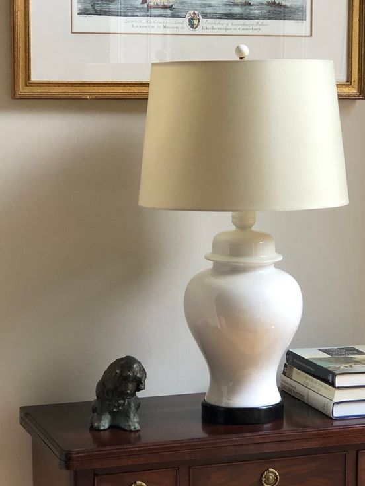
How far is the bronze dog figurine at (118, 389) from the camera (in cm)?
153.6
